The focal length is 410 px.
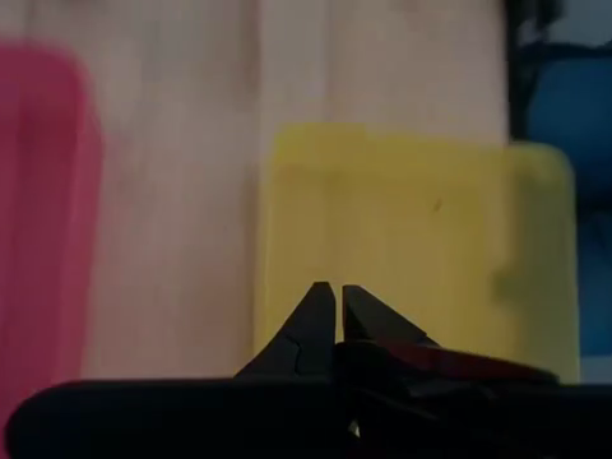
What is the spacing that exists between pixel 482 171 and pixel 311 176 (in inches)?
5.45

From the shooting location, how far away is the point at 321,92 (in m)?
0.291

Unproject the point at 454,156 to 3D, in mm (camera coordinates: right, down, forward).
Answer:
(113, -56, 314)

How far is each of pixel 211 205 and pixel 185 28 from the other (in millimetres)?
118

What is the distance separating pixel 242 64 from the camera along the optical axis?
0.277 m

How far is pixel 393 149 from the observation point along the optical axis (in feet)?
0.986

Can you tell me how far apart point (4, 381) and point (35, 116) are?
150mm

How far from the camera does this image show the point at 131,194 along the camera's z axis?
0.824 feet

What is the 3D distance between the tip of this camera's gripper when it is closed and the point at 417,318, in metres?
0.200

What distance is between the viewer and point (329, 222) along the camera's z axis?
28.2cm

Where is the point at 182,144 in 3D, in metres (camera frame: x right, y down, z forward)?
(-0.078, -0.054, 0.262)

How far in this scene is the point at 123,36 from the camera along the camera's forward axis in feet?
0.847

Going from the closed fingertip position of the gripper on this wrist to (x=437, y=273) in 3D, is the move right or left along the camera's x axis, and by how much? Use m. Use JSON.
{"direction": "right", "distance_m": 0.086}

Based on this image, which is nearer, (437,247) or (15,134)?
(15,134)

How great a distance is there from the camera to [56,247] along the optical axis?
236 mm

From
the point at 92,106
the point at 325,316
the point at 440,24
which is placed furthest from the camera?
the point at 440,24

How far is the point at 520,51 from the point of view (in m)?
0.341

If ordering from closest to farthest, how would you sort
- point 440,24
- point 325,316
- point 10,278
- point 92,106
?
point 325,316, point 10,278, point 92,106, point 440,24

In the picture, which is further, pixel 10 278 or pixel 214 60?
pixel 214 60

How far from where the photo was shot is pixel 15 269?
0.230 m

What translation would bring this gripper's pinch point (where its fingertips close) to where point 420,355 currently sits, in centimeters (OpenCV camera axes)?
(0.8, 0.0, -4.2)

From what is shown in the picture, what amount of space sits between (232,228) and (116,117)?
98mm

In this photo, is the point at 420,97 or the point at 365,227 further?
the point at 420,97

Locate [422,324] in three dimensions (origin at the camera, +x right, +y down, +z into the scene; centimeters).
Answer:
(8.3, 6.8, 29.3)

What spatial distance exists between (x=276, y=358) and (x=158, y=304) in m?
0.204

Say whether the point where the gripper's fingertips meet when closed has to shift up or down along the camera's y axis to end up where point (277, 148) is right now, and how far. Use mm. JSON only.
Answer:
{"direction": "up", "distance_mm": 74}

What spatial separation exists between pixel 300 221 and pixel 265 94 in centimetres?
8.9
